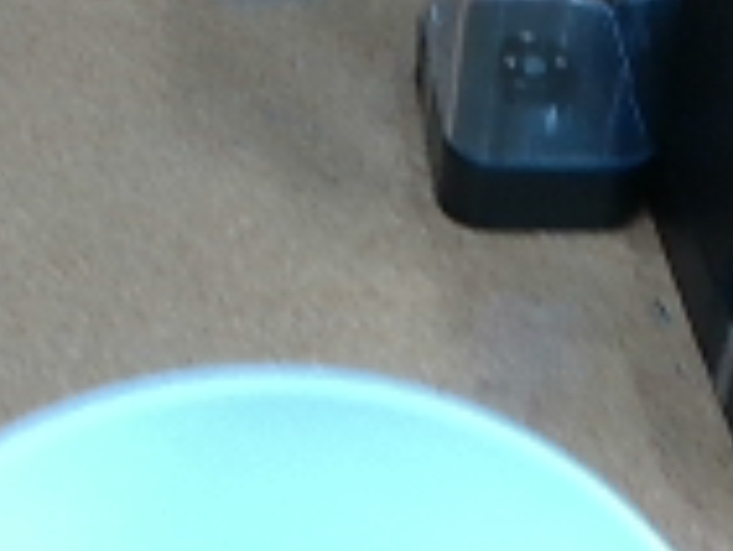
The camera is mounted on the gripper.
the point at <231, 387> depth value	0.140m
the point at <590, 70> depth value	0.544m
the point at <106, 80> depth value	0.636m
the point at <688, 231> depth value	0.545m
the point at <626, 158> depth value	0.566m
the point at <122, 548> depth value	0.149m
